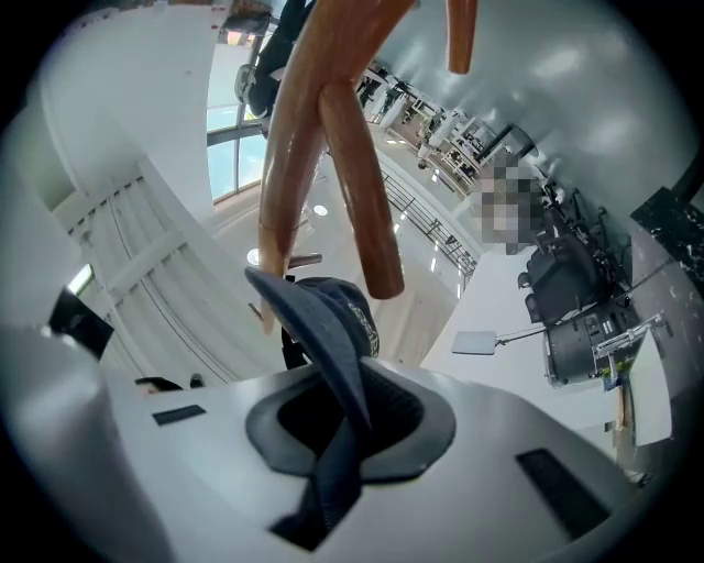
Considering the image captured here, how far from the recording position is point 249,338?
1474mm

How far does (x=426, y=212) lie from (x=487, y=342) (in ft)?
18.59

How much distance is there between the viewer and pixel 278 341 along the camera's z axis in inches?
62.89

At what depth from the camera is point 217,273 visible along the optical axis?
4.913 feet

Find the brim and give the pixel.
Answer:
[331,353]

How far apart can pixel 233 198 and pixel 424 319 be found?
8.80 metres

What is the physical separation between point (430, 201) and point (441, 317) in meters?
5.34

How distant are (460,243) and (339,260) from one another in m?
4.63

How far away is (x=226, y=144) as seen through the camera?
3.00 meters

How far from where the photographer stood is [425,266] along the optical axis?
7058 mm

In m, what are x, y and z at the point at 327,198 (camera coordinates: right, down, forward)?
(-1.090, -3.454, 6.827)

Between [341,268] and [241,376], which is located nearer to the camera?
[241,376]

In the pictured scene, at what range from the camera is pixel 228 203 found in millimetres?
4265

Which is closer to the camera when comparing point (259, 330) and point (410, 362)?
point (259, 330)

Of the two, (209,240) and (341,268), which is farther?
(341,268)

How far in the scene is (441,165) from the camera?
16.656 feet

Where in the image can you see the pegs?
[358,188]

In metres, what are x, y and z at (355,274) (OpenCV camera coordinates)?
(0.136, -0.129, 6.355)

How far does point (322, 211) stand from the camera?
654.8 centimetres
